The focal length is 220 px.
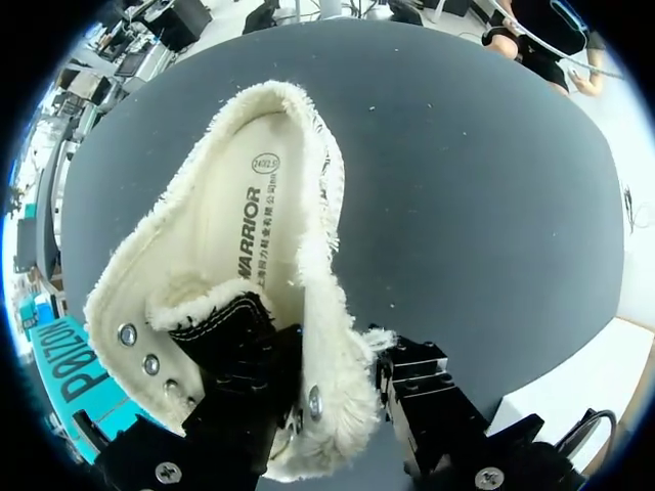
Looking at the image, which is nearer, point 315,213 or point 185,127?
point 315,213

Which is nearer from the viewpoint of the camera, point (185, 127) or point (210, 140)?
point (210, 140)

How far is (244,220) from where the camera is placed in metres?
0.102

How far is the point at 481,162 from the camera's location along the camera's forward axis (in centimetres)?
11.9

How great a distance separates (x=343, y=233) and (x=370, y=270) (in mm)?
27

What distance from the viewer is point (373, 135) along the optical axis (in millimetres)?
123

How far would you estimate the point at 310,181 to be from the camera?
0.070 meters

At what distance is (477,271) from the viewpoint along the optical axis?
0.406ft

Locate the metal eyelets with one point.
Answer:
(151, 364)

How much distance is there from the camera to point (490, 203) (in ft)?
0.395

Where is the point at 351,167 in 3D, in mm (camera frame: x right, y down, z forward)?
(11, -52, 125)

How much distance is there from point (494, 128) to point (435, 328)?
16.4cm

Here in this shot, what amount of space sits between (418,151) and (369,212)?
5.3cm

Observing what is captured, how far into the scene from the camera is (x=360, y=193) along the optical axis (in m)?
0.126

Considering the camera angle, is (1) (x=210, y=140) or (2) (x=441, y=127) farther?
(2) (x=441, y=127)

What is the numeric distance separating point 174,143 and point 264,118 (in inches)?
4.43

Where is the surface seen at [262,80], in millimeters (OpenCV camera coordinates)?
(-56, -136, 124)

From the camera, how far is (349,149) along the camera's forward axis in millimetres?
124
